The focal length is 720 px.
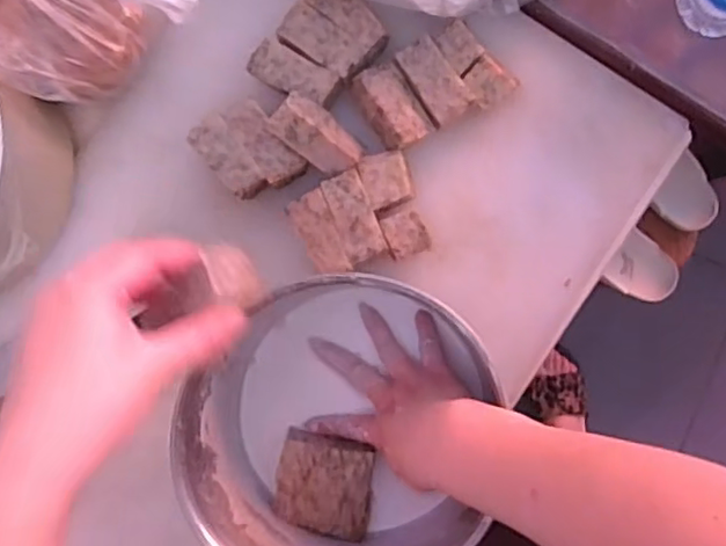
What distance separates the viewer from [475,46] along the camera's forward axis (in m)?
0.545

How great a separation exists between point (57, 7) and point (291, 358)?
0.997 feet

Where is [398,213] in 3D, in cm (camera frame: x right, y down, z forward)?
(3.0, -4.5, 55.0)

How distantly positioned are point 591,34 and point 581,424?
0.851m

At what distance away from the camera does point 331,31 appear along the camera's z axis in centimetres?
56.0

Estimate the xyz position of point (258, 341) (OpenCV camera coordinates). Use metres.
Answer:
(-0.079, 0.053, 0.585)

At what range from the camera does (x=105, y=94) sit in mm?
579

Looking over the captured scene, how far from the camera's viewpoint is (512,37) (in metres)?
0.568

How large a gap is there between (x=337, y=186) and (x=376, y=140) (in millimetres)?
51

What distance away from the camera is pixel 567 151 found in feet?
1.856

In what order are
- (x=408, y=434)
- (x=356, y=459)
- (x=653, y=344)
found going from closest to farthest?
(x=408, y=434) < (x=356, y=459) < (x=653, y=344)

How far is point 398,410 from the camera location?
1.693 feet

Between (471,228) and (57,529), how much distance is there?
1.187 ft

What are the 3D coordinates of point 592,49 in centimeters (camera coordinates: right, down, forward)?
(18.5, -17.9, 55.7)

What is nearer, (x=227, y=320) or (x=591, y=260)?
(x=227, y=320)

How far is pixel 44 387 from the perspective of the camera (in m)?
0.352

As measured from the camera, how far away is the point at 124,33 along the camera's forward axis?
56.4 cm

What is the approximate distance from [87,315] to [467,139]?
0.333 metres

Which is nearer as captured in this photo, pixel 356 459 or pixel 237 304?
pixel 237 304

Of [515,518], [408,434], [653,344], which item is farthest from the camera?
[653,344]

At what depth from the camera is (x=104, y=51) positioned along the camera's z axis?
0.548m

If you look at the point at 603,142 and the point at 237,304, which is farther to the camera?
the point at 603,142

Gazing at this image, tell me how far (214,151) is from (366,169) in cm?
11.8
